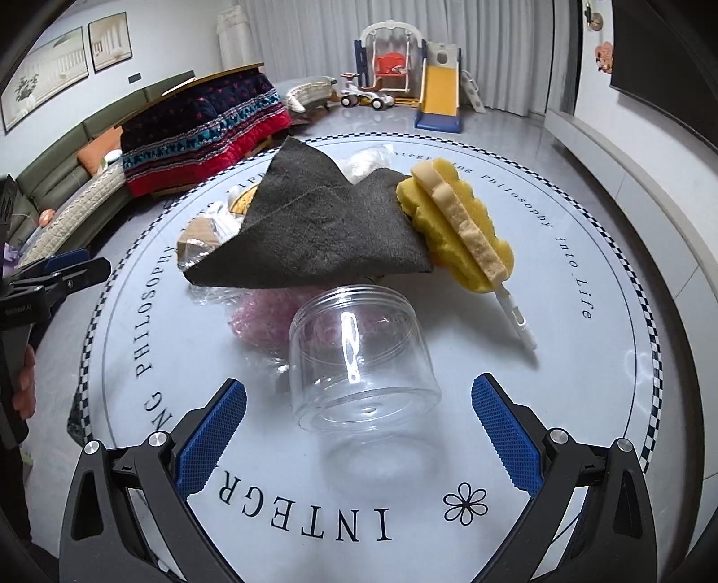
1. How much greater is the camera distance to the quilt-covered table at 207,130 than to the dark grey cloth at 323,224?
Approximately 83.2 cm.
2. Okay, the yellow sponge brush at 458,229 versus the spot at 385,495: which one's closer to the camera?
The spot at 385,495.
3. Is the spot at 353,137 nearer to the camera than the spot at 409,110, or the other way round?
The spot at 353,137.
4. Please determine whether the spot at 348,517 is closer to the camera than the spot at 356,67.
Yes.
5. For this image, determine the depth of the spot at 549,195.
Approximately 35.2 cm.
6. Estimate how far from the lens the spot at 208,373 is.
Approximately 20.6 cm.
